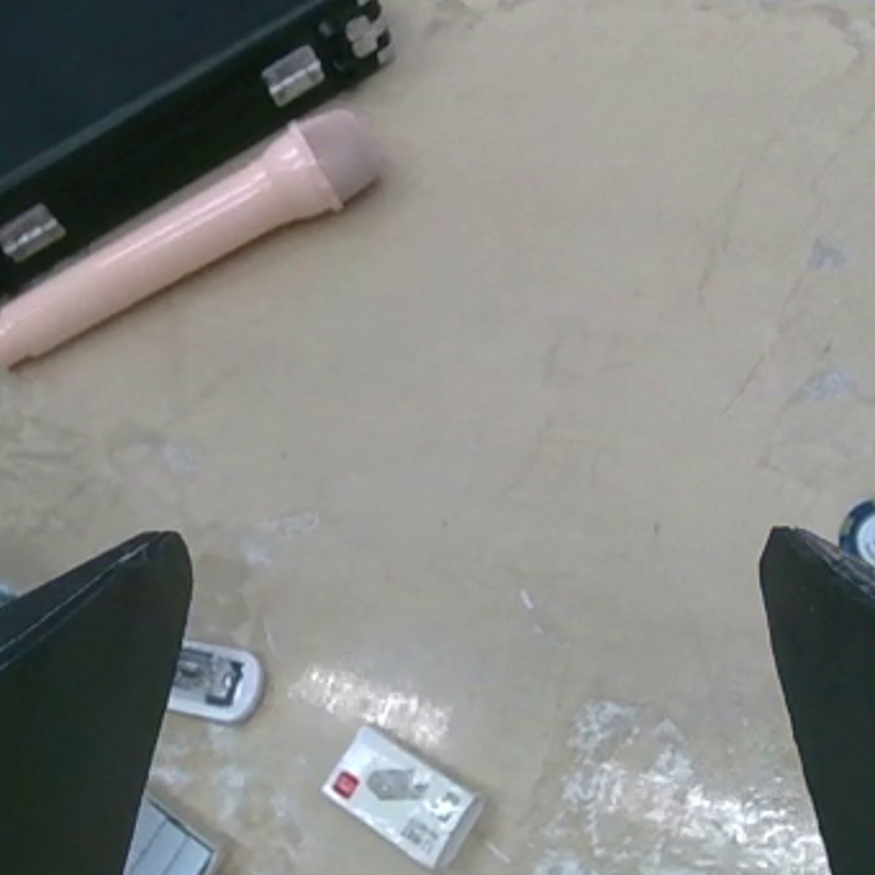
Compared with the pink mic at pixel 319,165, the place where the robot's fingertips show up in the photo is lower.
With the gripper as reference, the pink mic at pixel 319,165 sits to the left.
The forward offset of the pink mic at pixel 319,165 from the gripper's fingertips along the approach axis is 14 in.
